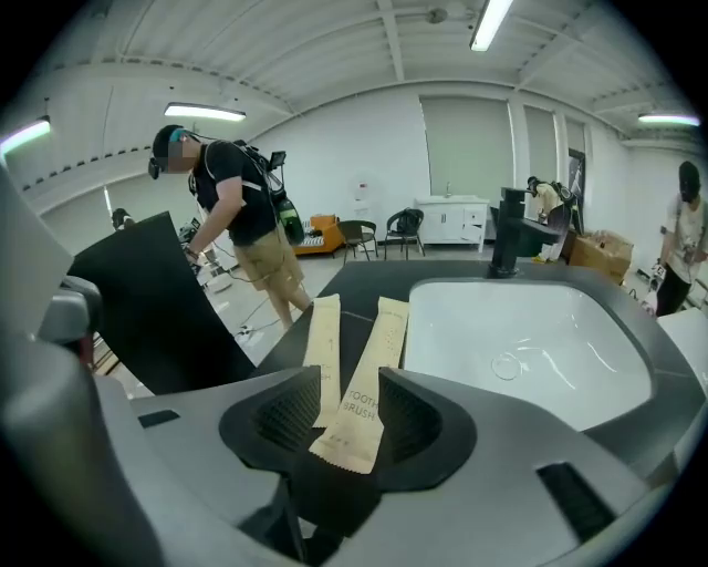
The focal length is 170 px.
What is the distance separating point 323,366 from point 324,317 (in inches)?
3.48

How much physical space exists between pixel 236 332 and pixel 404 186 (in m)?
3.117

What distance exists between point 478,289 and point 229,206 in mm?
883

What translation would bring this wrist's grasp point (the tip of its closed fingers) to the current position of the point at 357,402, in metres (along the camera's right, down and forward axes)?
(0.012, 0.059, 0.033)

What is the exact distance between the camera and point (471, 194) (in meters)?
2.262

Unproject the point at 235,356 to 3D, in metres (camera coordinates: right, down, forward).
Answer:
(-0.496, 0.303, 0.591)

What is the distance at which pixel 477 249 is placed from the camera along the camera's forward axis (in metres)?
2.277

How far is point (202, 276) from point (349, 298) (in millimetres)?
3891

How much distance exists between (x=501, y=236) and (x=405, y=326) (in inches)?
11.62

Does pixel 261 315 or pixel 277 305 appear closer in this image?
pixel 277 305

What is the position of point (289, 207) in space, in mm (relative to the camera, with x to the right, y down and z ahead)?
(-417, -505, 1010)

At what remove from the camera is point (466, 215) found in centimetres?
201.6

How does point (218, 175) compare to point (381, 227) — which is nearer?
point (218, 175)

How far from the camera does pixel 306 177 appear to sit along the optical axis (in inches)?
108.49

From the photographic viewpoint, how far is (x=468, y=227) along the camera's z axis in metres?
2.091

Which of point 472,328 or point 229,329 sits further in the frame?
point 229,329

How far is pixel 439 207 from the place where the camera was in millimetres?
2085

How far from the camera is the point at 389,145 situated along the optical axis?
219.4 centimetres

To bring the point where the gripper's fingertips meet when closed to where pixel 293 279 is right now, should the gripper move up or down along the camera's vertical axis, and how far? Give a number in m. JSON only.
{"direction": "up", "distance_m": 0.084}

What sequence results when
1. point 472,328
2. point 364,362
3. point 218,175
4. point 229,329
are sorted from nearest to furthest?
point 364,362
point 472,328
point 218,175
point 229,329

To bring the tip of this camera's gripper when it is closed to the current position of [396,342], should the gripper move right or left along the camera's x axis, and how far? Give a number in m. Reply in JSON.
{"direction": "right", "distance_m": 0.062}

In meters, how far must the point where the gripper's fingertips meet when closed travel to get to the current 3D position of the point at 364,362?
0.081

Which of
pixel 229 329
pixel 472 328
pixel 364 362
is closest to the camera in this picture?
pixel 364 362

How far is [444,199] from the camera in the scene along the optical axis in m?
2.025

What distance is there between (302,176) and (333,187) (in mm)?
665

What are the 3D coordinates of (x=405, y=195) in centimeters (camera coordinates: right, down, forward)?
(88.0, -148.3, 253.8)

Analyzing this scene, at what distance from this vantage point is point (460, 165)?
82.48 inches
